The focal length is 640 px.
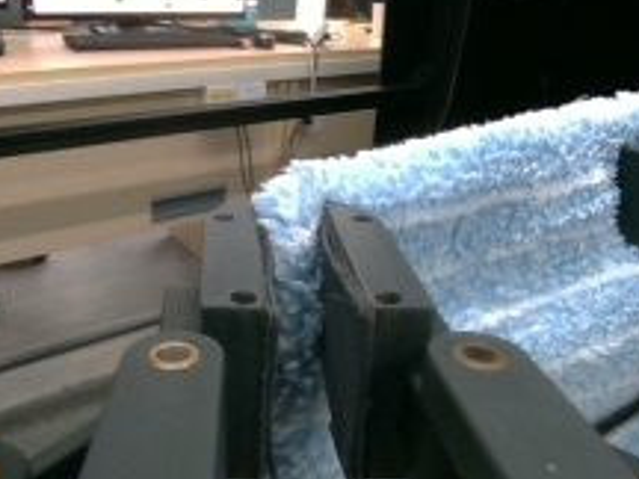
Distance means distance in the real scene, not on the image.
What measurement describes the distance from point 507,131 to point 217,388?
3.96 inches

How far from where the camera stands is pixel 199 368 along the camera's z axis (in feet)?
0.226

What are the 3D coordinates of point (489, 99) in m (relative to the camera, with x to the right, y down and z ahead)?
(0.384, -0.326, 1.548)

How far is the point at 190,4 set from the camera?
5.535 ft

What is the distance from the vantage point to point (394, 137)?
1.525m

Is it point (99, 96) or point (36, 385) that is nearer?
point (99, 96)

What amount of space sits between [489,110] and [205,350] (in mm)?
1574

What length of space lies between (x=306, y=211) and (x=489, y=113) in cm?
153.4

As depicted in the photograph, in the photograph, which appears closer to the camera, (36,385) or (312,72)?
(36,385)

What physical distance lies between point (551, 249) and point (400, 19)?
1.345 meters

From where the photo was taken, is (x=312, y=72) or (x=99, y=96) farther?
(x=312, y=72)

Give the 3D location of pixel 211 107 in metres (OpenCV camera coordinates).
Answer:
(-0.194, -0.235, 1.126)

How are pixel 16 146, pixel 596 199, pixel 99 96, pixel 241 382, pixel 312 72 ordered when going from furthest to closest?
pixel 312 72, pixel 99 96, pixel 16 146, pixel 596 199, pixel 241 382

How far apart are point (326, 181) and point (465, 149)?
0.035 meters

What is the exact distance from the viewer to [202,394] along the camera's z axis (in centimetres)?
6.5

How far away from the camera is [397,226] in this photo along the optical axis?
0.122m

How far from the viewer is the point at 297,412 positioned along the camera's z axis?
9.5 cm

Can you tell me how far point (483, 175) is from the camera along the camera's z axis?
13.7 cm

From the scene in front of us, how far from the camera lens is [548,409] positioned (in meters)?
0.067

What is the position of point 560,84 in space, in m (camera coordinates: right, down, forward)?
(0.520, -0.343, 1.492)

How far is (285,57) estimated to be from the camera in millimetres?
1567

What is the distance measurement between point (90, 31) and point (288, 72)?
50.9cm

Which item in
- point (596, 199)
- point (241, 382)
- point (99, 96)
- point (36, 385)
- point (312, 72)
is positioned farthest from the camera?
point (312, 72)
